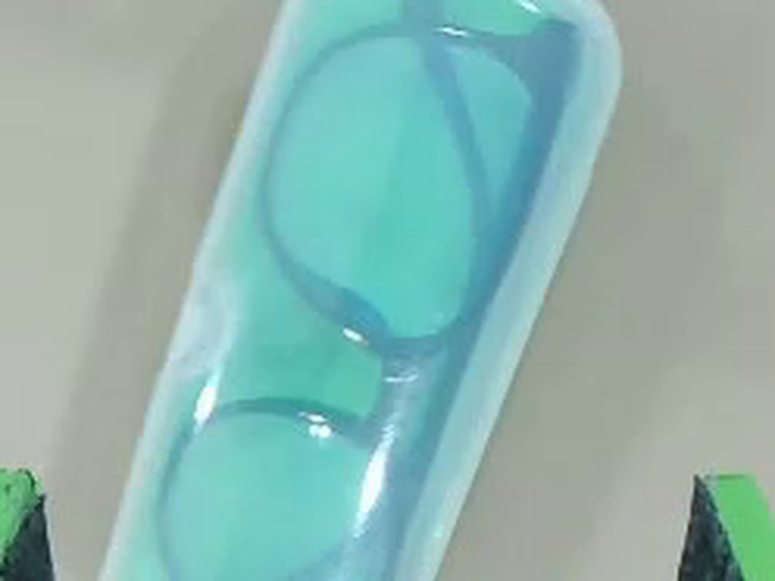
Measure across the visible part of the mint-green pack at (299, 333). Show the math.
Physical size ≈ 6.5 cm
Edge pixels: (189, 296), (503, 403)
Apparent size = √((503 − 189)² + (403 − 296)²) = 332 px
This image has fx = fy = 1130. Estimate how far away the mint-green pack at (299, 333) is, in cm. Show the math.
Distance = focal length × physical size ÷ apparent size = 1130 × 6.5 ÷ 332 = 22.1 cm
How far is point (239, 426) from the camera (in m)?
0.214
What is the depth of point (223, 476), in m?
0.216
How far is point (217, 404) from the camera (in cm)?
21.4
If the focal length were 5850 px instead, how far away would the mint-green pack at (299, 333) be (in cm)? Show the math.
Distance = focal length × physical size ÷ apparent size = 5850 × 6.5 ÷ 332 = 114.5 cm
